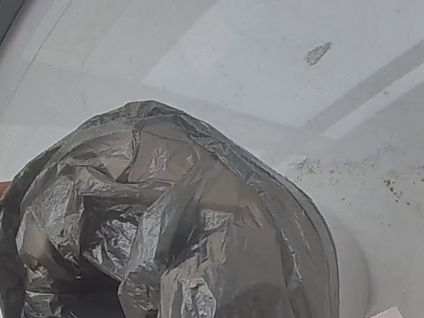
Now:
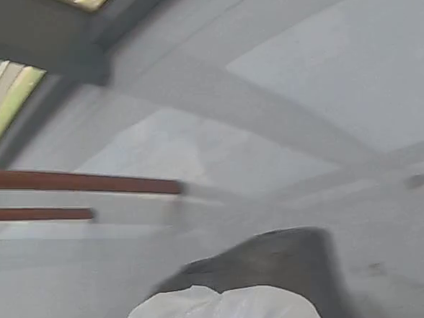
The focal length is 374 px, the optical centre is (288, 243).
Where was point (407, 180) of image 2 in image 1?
[308, 58]
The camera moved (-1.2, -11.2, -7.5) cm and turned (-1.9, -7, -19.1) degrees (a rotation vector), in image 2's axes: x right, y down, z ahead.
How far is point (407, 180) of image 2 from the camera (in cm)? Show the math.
Same point in image 1: (308, 58)
Lens distortion: too large to triangulate
Estimated depth ≈ 44.4 cm
